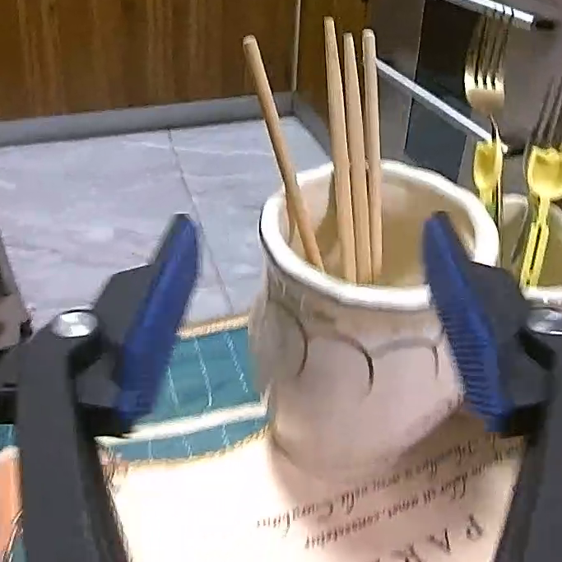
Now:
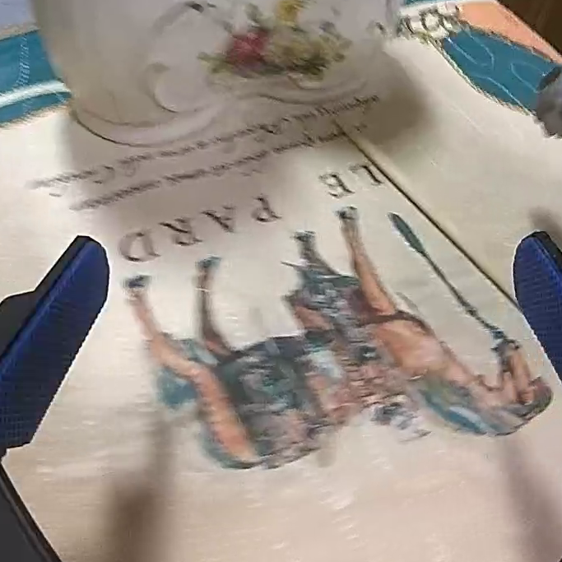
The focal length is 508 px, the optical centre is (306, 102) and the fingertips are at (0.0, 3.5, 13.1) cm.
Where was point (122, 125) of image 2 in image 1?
[338, 468]
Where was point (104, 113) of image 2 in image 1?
[325, 461]
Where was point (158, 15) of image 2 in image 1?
[415, 417]
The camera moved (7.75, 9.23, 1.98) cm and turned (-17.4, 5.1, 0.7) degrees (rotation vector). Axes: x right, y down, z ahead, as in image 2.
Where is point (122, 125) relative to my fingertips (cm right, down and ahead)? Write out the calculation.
In image 1: (338, 468)
Lens distortion: too large to triangulate
Depth ≈ 20.9 cm
Right of the camera ≈ -8.0 cm
Down from the camera ≈ 1.0 cm
From the fingertips = (right, down, depth) - fingertips = (-8.0, 1.0, 20.9) - (0.0, 3.5, 13.1) = (-8.0, -2.5, 7.8) cm
Between the fingers? no
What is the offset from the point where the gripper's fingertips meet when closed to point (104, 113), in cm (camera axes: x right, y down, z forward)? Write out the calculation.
In image 1: (325, 461)
Lens distortion: too large to triangulate
Depth ≈ 20.3 cm
Right of the camera ≈ -8.6 cm
Down from the camera ≈ 0.4 cm
From the fingertips = (right, down, depth) - fingertips = (-8.6, 0.4, 20.3) - (0.0, 3.5, 13.1) = (-8.6, -3.1, 7.2) cm
Between the fingers? no
